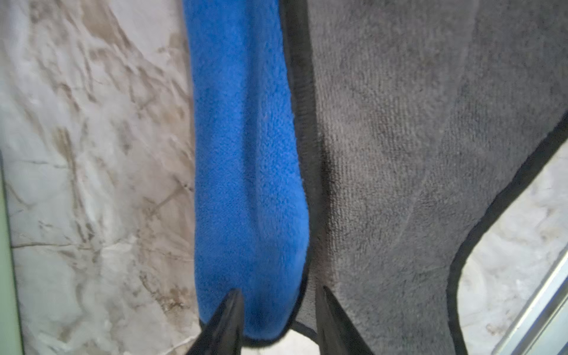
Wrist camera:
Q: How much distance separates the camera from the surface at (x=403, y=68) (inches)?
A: Roughly 3.7in.
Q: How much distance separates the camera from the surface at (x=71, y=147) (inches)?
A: Roughly 5.1in.
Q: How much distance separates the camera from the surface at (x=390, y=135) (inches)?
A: Roughly 4.0in.
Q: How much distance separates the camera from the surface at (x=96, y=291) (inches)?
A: Roughly 6.2in.
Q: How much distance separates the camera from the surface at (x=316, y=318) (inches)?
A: Roughly 3.5in.
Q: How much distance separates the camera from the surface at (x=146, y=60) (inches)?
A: Roughly 4.5in.
